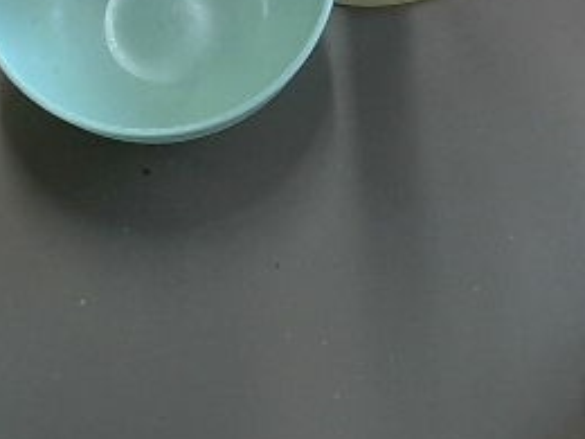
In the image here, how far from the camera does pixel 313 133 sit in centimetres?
42.3

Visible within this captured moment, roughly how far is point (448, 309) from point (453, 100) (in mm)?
86

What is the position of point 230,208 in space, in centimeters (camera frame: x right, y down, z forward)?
(-2.5, -0.5, 41.6)

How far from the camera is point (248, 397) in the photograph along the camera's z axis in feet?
1.313

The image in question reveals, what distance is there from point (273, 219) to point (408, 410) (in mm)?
91

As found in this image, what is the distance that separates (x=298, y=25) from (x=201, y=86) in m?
0.051

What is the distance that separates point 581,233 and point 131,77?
7.48 inches

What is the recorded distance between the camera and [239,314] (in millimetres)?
407

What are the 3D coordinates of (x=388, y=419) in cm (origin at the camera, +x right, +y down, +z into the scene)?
(3.6, 7.6, 39.9)

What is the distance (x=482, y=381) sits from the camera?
0.402m

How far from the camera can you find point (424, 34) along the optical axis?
1.422 ft

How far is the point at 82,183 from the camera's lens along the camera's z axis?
41.8cm

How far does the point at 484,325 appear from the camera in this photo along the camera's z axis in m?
0.407

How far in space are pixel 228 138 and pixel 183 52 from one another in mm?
40

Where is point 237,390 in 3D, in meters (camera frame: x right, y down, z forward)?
(-0.021, 0.066, 0.401)

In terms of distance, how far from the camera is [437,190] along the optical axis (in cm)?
41.8

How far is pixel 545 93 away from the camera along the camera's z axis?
0.428m

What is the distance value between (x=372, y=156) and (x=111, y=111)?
4.16 inches
